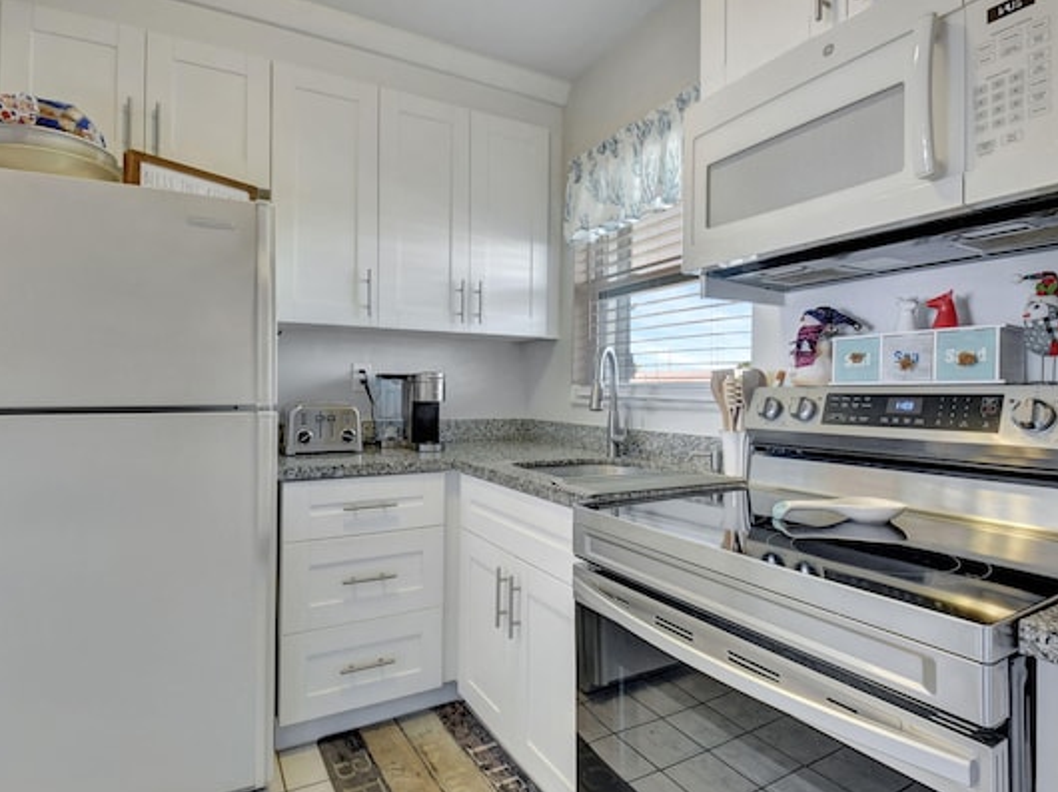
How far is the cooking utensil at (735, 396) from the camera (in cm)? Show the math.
Edges: (732, 372), (737, 430)
Actual size ~ 15.6 cm
Size in the image = sqrt((737 - 732)**2 + (430 - 372)**2) = 58 px
Focal length ~ 590 px
Depth = focal length * actual size / size in the image = 590 * 15.6 / 58 = 158.7 cm
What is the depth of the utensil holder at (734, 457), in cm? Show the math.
Edges: (734, 431), (734, 477)
Actual size ~ 12.4 cm
Size in the image = 477 - 431 = 46 px
Depth = focal length * actual size / size in the image = 590 * 12.4 / 46 = 159.0 cm
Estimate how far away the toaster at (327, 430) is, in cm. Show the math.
Edges: (283, 430), (362, 428)
Actual size ~ 28.6 cm
Size in the image = sqrt((362 - 283)**2 + (430 - 428)**2) = 79 px
Depth = focal length * actual size / size in the image = 590 * 28.6 / 79 = 213.6 cm
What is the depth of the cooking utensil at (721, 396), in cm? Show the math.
Edges: (720, 369), (725, 431)
Actual size ~ 16.9 cm
Size in the image = sqrt((725 - 720)**2 + (431 - 369)**2) = 62 px
Depth = focal length * actual size / size in the image = 590 * 16.9 / 62 = 160.8 cm
